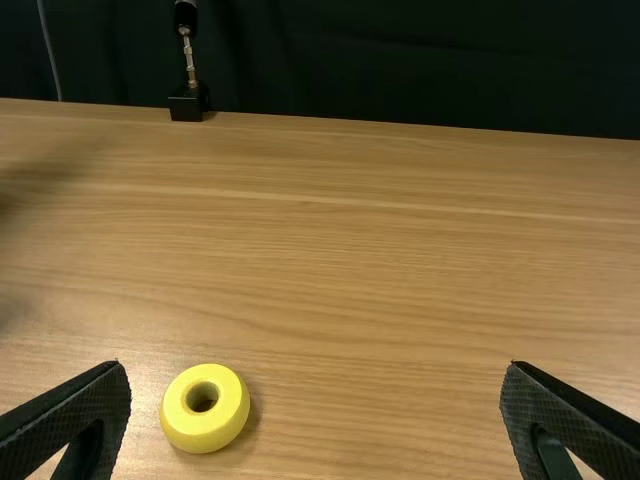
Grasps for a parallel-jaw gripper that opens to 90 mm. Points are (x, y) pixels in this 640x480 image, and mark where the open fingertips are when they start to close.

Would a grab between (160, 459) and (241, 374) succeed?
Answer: Yes

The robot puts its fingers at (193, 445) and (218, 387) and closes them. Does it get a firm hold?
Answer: No

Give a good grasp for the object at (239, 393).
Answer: [[144, 440], [266, 392]]

